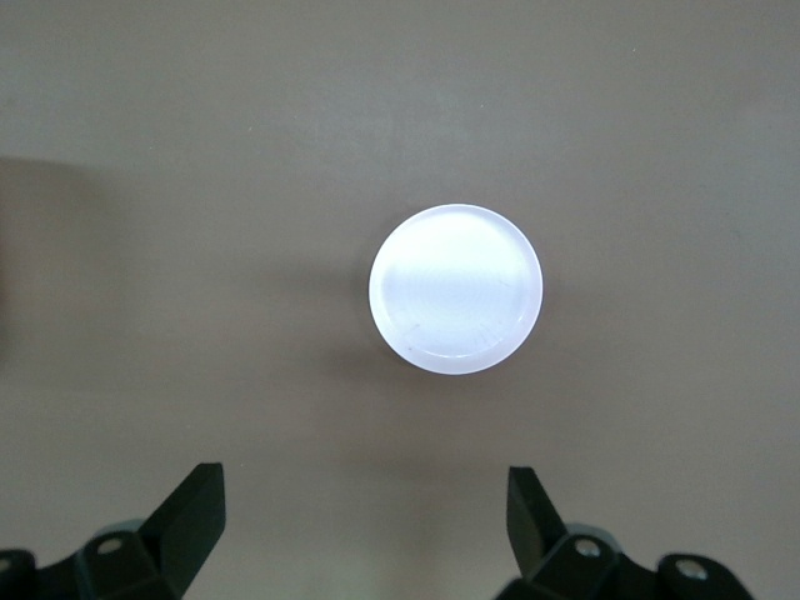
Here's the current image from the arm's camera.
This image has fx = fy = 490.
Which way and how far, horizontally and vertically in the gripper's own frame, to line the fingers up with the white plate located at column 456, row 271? right 2.8 in, then up 2.0 in
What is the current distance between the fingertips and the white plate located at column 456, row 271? 14.9 in
